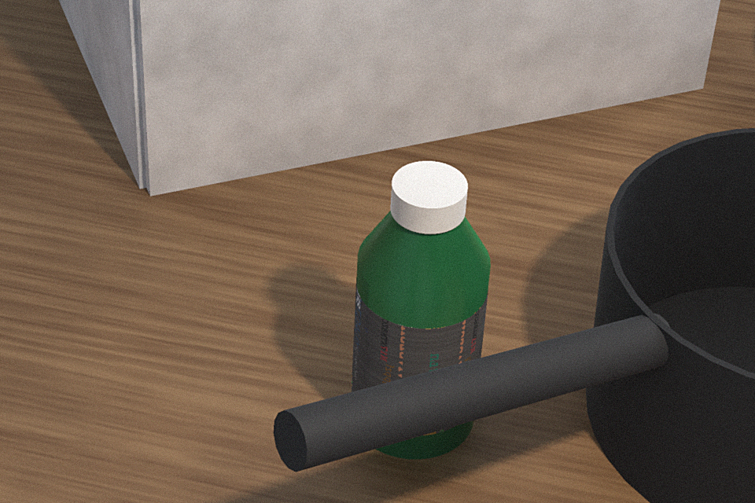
(1) The spot at pixel (345, 264) is how far from the bottle at (420, 292)?
Solution: About 158 mm, straight-line.
(2) Camera-to-bottle at (420, 292) range?
Solution: It's roughly 711 mm from the lens.
(3) What's the camera depth reading for the spot at pixel (277, 67)?
Solution: Approximately 877 mm.
